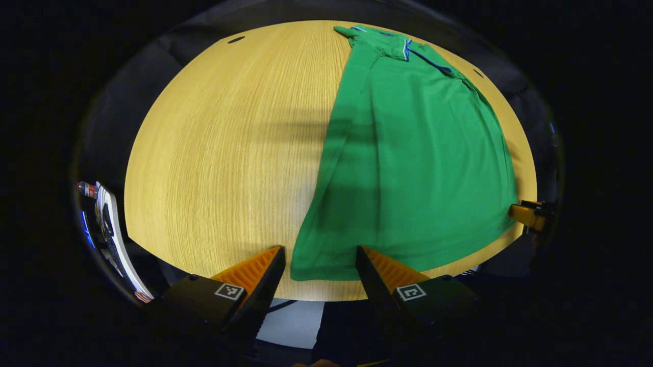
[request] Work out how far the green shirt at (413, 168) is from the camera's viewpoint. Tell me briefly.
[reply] 146 millimeters from the camera.
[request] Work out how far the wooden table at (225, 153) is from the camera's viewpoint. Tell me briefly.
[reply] 143 millimeters from the camera.
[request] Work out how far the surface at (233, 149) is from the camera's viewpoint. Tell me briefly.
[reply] 145 millimeters from the camera.
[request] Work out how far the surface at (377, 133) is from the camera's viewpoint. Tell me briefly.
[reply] 151 millimeters from the camera.
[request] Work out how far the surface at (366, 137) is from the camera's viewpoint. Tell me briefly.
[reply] 151 millimeters from the camera.
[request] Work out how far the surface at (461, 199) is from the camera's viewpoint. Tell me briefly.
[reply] 141 millimeters from the camera.
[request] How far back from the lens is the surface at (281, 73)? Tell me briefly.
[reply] Depth: 166 millimeters.
